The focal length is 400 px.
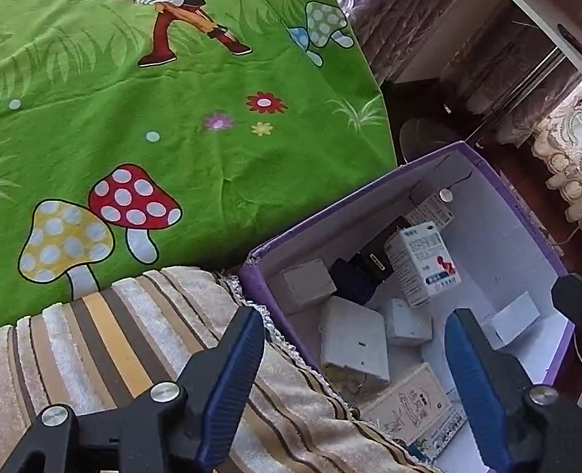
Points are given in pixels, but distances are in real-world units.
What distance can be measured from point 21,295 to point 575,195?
1.778 meters

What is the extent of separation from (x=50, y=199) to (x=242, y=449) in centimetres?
19.5

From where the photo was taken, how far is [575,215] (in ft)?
4.500

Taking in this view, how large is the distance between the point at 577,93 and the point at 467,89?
48.8 centimetres

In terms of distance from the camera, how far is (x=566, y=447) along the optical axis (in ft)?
0.173

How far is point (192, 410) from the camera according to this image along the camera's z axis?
78 millimetres

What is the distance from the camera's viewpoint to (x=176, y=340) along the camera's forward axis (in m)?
0.167

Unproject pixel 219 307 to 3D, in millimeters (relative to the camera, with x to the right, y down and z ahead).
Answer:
(-38, 37, 204)

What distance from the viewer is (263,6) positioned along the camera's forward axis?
38.0 cm

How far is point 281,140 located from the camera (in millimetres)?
321

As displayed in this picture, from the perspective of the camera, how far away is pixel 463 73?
149.7 centimetres

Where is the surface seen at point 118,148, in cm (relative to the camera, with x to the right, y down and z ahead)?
(-12.5, -6.0, 26.4)

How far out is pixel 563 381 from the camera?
1053 mm

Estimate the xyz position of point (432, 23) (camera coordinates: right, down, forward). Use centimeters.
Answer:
(44.2, -69.2, 110.9)

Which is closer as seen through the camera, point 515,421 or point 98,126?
point 515,421

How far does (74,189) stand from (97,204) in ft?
0.065

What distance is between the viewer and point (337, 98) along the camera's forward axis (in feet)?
1.201

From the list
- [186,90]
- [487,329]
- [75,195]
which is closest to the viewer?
[75,195]

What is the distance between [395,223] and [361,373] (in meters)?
0.169

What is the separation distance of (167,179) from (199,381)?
205 millimetres

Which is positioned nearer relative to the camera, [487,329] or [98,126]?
[98,126]

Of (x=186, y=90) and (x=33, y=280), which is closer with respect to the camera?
(x=33, y=280)

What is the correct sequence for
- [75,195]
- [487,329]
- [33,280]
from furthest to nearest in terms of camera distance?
[487,329] → [75,195] → [33,280]
